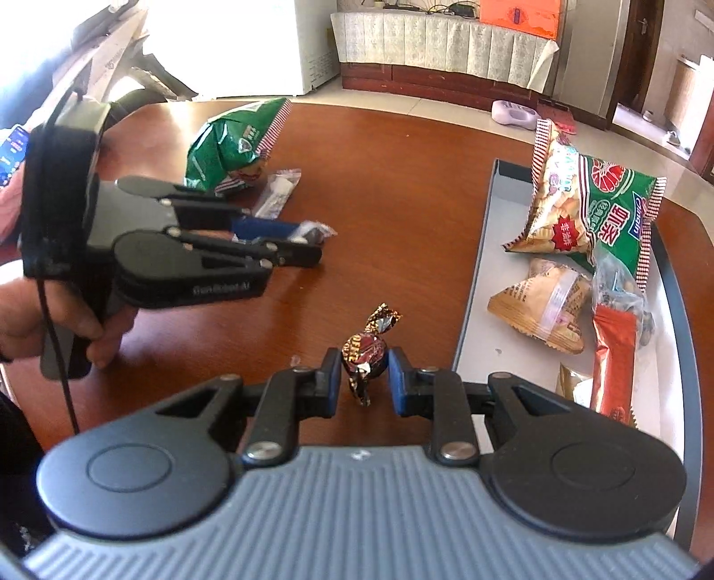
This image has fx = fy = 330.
estimated depth of point 319,217 (mm)	285
depth to point 483,186 (mm)	310
distance from camera to point 240,18 (mm)	1404
depth reading for point 388,98 (mm)	1691
depth of point 442,206 (mm)	291
